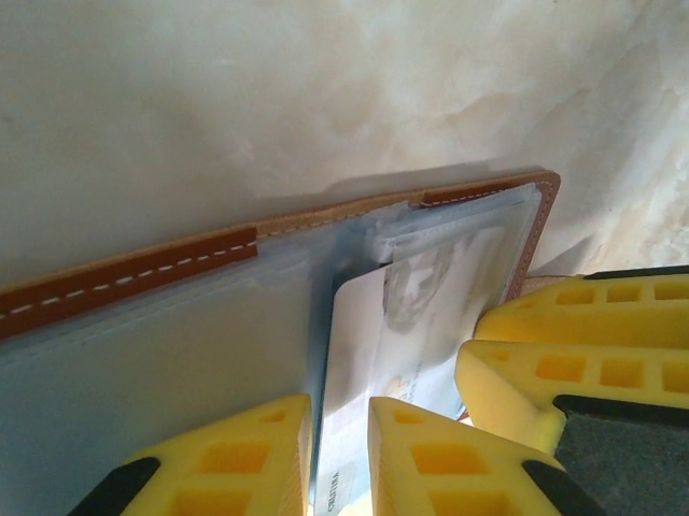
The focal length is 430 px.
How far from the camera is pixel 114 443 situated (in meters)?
0.071

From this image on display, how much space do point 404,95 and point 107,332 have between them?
67 millimetres

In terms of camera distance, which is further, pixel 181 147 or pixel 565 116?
pixel 565 116

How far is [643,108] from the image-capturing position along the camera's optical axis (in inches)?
5.65

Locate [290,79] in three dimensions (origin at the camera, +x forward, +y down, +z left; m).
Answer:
(0.068, -0.030, 0.008)

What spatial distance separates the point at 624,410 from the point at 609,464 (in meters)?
0.012

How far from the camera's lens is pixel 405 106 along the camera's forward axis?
0.084 m

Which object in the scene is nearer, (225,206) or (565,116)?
(225,206)

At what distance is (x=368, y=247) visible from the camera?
83 mm

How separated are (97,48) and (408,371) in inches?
3.70

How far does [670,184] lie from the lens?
19.7 centimetres

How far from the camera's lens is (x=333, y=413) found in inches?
3.77

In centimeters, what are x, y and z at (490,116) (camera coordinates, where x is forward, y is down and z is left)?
(10.1, -3.5, -3.7)

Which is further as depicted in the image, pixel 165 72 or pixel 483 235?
pixel 483 235

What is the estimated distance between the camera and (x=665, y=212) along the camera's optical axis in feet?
0.695

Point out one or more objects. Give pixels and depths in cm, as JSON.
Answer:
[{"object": "pale credit card", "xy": [371, 344], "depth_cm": 9.3}]

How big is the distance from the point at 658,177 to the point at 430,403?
5.82 inches

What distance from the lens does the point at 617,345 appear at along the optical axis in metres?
0.112
